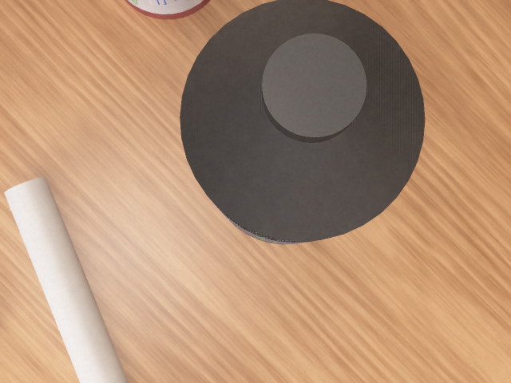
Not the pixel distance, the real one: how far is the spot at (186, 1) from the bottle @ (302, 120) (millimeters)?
approx. 299 mm

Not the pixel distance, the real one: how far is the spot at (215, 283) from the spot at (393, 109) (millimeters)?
approx. 278 mm

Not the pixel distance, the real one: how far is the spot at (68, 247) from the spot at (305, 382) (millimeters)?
approx. 154 mm

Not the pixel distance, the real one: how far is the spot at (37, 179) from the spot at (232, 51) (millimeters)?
approx. 261 mm

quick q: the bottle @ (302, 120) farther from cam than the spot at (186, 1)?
no

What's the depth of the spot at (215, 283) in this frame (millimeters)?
approx. 617 mm

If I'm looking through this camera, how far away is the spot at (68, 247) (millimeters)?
approx. 598 mm

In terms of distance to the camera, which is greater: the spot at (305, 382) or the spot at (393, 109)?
the spot at (305, 382)

